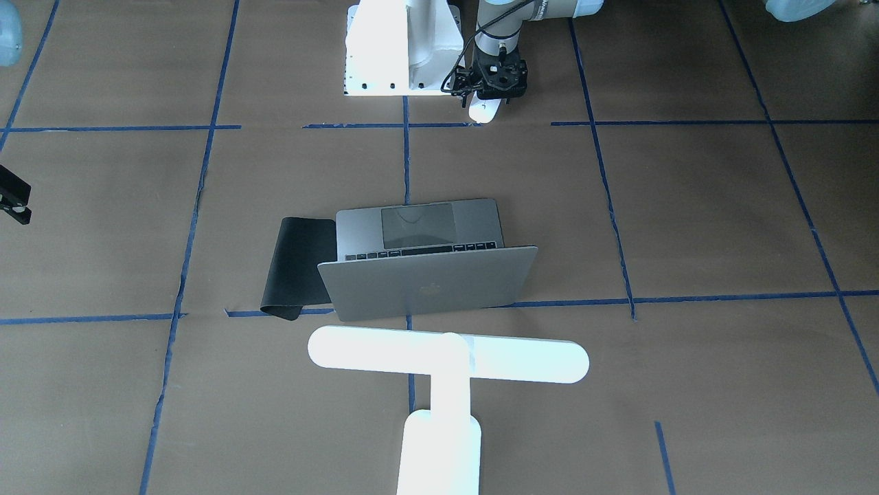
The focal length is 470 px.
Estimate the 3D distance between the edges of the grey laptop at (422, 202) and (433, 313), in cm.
21.6
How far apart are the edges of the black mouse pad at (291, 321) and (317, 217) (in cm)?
19.9
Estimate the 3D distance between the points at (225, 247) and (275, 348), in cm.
21.8
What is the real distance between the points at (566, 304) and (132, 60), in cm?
104.8
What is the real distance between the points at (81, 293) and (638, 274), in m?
0.994
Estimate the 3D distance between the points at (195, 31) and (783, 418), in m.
1.392
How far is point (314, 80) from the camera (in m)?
1.034
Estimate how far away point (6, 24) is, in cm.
51.8
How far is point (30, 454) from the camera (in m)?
0.719
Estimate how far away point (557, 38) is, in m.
1.123
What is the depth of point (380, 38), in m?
1.009
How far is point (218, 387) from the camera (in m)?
0.769
